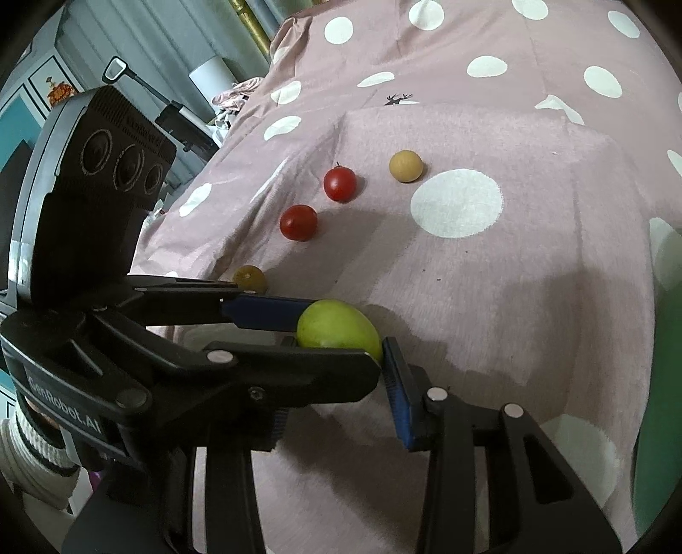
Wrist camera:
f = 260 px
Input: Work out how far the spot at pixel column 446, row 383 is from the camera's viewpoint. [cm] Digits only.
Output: 11.1
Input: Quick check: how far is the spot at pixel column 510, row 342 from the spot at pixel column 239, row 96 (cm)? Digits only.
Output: 78.2
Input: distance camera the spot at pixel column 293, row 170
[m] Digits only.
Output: 0.227
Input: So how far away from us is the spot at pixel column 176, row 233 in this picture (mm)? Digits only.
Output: 327
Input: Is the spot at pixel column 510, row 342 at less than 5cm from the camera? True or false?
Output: false
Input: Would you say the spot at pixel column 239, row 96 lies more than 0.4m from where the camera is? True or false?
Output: true
